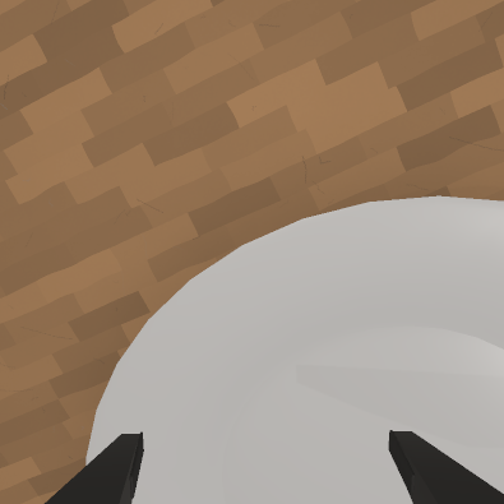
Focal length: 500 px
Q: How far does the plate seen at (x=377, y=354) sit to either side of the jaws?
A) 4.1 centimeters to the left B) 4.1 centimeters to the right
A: B) 4.1 centimeters to the right
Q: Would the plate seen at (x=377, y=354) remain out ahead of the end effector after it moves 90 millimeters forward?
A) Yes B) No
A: B) No
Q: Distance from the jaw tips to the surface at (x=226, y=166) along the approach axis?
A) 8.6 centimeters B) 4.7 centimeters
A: B) 4.7 centimeters
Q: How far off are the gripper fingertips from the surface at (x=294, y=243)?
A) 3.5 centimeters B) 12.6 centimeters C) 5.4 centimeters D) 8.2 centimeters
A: C) 5.4 centimeters
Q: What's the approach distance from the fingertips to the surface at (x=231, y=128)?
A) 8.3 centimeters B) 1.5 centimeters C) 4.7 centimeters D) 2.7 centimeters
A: C) 4.7 centimeters
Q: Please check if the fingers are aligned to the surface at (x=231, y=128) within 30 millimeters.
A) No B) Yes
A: A) No
